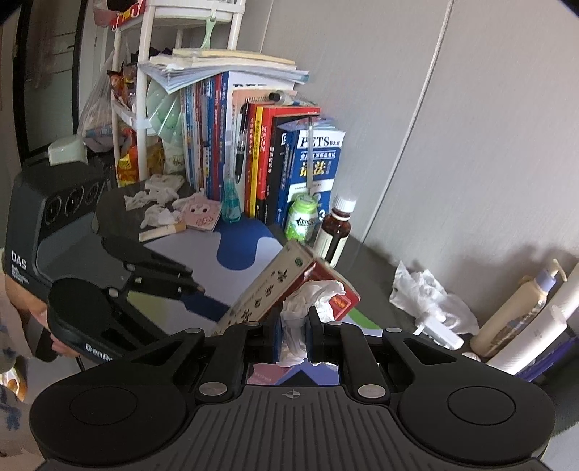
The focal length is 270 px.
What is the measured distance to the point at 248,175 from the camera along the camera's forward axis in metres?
0.436

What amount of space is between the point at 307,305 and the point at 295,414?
0.294 feet

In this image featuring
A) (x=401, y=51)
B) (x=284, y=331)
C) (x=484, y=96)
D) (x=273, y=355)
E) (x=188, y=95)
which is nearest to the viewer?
(x=273, y=355)

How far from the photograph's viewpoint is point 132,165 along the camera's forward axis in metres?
0.540

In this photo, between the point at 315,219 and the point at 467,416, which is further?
the point at 315,219

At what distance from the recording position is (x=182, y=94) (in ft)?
1.406

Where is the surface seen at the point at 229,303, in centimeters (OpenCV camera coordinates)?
(-8.4, 6.7, 34.0)

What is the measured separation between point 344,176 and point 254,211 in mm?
178

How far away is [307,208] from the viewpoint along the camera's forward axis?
1.399 feet

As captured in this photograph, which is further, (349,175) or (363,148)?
(349,175)

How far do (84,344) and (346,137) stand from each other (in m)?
0.473

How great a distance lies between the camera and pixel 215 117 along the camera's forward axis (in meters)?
0.386

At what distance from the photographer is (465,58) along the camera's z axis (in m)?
0.251

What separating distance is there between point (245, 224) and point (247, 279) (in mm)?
116

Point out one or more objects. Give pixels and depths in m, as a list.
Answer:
- white storage rack (142,91): 0.399 m

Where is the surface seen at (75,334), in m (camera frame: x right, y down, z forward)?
(-0.110, 0.042, 0.097)

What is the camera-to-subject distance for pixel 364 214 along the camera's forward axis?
487 millimetres

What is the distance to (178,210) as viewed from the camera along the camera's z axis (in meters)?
0.417
